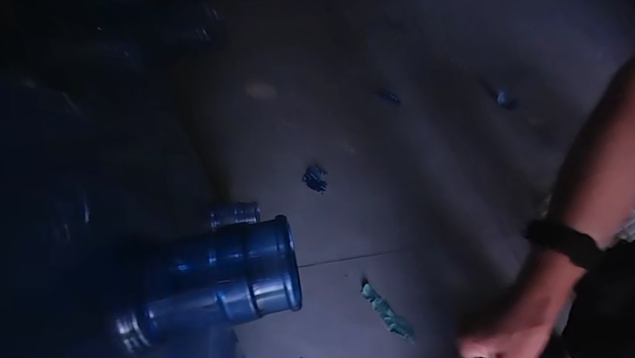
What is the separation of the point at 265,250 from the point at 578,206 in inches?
11.63

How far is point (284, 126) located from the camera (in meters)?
1.139

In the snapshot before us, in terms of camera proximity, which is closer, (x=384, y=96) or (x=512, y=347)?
(x=512, y=347)

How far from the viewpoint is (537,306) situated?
1.065 feet

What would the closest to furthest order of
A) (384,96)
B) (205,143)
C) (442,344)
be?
(442,344) < (205,143) < (384,96)

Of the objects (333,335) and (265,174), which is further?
(265,174)

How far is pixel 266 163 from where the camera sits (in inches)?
45.67

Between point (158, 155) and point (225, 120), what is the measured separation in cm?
35.4

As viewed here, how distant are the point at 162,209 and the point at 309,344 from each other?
17.56 inches

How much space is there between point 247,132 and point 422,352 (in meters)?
0.738

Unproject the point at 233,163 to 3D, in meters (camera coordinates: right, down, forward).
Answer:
(-0.261, -0.048, 1.113)

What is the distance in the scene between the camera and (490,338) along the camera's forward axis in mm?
341

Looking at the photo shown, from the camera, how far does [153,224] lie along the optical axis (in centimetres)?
71.0

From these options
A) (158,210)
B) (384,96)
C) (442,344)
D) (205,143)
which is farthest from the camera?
(384,96)

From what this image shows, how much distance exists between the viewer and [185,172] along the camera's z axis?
28.10 inches

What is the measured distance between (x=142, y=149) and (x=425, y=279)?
0.720 meters

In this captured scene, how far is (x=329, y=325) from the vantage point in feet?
2.774

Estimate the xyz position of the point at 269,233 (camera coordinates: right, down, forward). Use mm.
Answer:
(-29, 33, 214)

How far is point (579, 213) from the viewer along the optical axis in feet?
1.083

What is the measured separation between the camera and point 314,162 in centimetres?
121.5

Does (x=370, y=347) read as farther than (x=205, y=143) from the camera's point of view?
No

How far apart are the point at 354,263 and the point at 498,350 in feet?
1.961

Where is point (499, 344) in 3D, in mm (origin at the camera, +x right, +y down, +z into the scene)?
(171, 155, 336)
